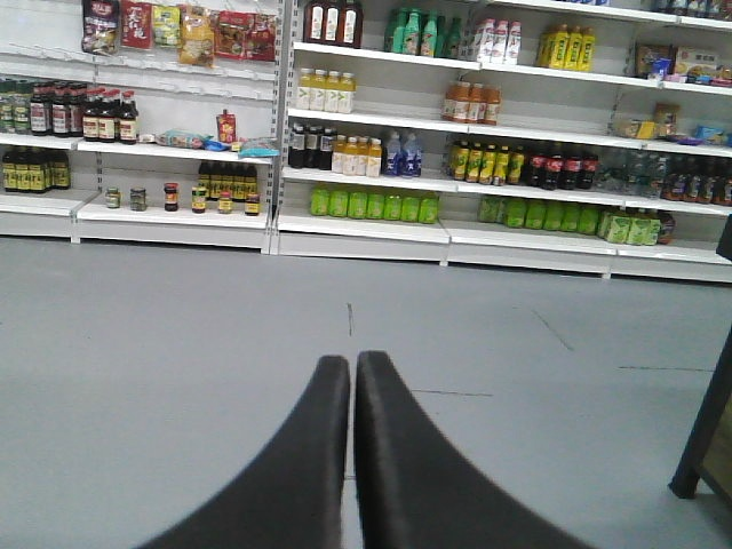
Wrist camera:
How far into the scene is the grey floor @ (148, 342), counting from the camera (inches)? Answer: Approximately 74.4 in.
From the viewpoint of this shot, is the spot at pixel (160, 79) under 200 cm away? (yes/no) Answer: No.
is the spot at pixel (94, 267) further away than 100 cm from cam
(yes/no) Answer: Yes.
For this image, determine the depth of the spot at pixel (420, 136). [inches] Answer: Roughly 120.2 in from the viewpoint.
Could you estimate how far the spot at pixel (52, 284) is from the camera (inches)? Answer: Estimated at 87.5 in.
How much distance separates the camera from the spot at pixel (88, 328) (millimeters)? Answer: 1931 mm.
